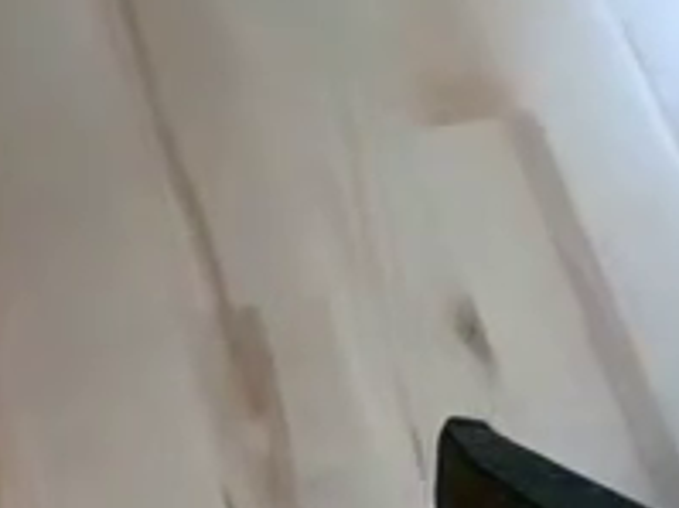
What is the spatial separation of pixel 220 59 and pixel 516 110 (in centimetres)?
9.7

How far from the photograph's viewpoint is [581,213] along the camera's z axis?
0.36 metres

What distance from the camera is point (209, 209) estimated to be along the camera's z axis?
12.85 inches

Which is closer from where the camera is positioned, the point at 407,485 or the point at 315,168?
the point at 407,485

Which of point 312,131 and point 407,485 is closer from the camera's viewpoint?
point 407,485

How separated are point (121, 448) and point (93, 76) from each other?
0.12m

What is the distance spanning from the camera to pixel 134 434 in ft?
0.95

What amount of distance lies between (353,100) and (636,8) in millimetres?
114

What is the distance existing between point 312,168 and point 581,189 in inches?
3.42

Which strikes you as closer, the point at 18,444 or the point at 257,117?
the point at 18,444

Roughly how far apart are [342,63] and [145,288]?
0.10 m

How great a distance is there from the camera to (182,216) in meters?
0.32

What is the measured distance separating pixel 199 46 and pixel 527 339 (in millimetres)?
134

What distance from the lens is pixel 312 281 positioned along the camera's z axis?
0.33 m

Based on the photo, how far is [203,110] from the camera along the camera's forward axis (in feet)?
1.12

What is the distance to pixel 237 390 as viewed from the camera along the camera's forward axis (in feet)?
1.00

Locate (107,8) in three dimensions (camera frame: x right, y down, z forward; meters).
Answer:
(-0.074, -0.078, 0.346)

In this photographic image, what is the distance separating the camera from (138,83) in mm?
338

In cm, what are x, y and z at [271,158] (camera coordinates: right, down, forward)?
(-2.2, -2.9, 34.0)

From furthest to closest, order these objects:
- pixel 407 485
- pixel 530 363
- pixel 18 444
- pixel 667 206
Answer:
1. pixel 667 206
2. pixel 530 363
3. pixel 407 485
4. pixel 18 444

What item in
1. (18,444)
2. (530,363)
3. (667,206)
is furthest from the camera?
(667,206)

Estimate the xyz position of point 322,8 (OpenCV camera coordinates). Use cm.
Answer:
(-0.7, -8.0, 37.0)

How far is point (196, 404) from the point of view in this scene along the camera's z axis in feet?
0.98
